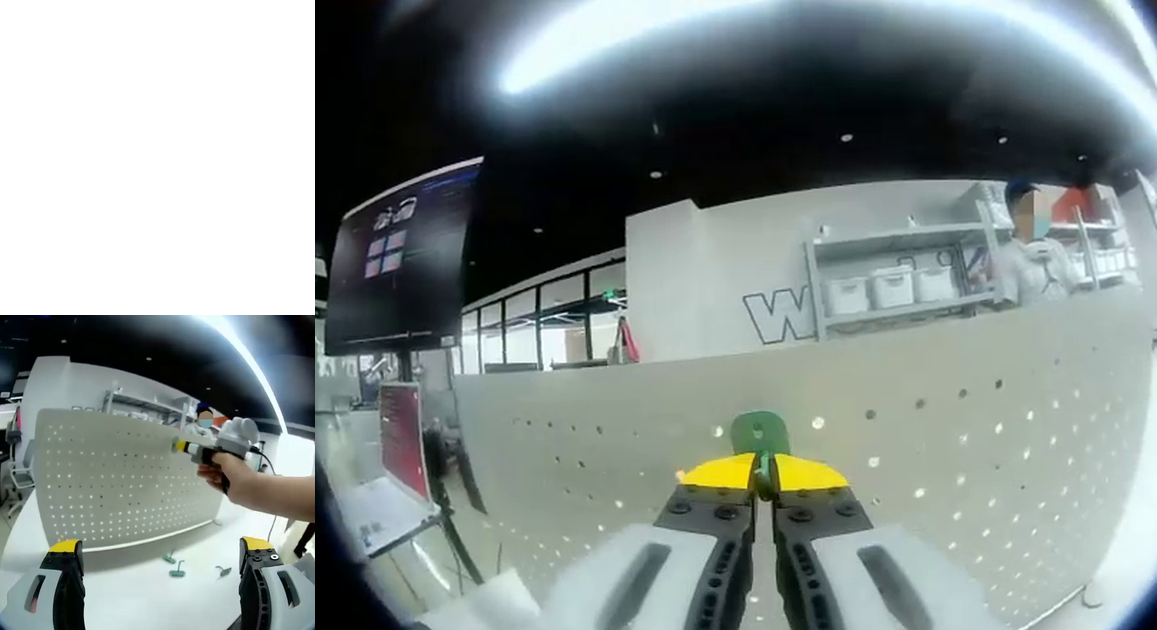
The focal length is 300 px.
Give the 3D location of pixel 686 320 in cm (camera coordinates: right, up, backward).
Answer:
(-44.1, -5.1, -269.3)

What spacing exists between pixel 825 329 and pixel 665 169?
1908mm

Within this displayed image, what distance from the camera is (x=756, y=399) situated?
14.3 centimetres

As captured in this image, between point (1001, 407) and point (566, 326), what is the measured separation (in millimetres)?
4660

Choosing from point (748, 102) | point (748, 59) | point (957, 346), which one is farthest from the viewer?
point (748, 102)

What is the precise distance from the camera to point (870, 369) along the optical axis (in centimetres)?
13.2

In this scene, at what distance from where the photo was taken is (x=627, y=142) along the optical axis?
6.627 ft

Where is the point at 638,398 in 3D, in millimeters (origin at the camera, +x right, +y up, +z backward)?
(-55, -46, -158)

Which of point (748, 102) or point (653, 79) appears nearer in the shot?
point (653, 79)

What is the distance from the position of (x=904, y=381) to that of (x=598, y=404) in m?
0.170

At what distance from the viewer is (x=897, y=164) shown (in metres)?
2.368

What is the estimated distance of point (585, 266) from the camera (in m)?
3.839

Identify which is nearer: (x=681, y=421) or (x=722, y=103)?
(x=681, y=421)

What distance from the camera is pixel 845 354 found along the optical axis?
0.446ft

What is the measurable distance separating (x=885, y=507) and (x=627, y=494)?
15.0 centimetres

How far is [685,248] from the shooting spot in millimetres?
2774

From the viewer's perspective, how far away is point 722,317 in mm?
2767

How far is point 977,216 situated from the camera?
197.3cm

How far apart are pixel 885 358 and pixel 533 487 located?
27.3 centimetres

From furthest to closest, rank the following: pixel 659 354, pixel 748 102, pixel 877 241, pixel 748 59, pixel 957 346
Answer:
pixel 659 354 > pixel 877 241 > pixel 748 102 > pixel 748 59 > pixel 957 346

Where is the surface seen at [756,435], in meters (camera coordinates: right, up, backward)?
(0.009, -0.054, -0.126)

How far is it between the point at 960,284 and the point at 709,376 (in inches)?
119.45

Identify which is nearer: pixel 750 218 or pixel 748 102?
pixel 748 102
